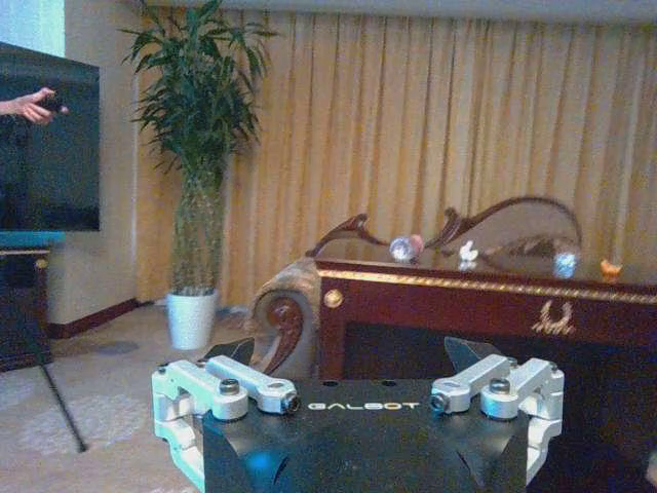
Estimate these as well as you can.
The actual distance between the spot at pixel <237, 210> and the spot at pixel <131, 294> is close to 112 cm.
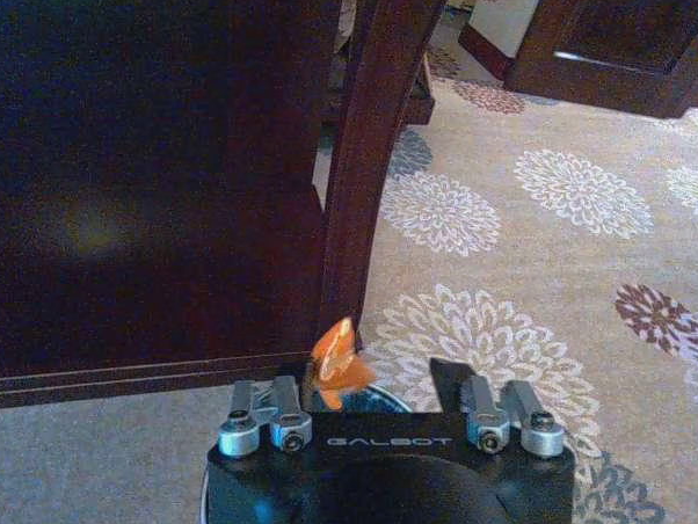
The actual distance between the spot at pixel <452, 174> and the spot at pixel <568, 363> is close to 64 cm.
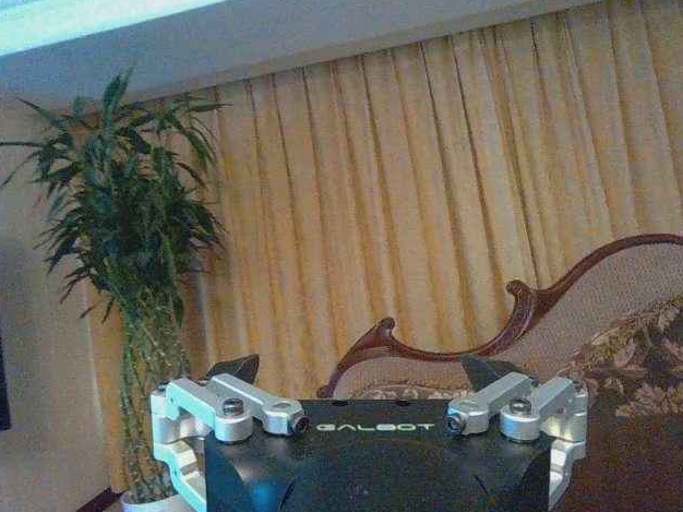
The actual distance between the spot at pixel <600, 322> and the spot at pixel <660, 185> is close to 110 cm.
